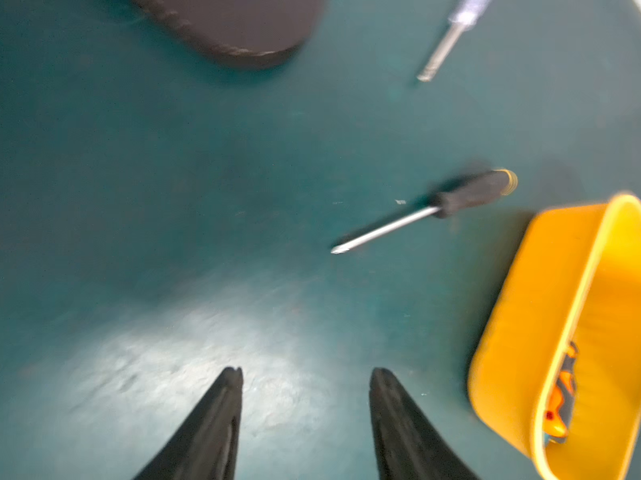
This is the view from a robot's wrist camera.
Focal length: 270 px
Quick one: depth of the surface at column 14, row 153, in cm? Approx. 12.2 cm.
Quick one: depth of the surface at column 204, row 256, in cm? Approx. 16.1 cm.
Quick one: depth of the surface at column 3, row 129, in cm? Approx. 12.0 cm.
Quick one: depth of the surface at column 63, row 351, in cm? Approx. 13.3 cm.
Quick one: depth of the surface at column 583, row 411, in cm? Approx. 28.7 cm.
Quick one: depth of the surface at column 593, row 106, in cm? Approx. 35.1 cm.
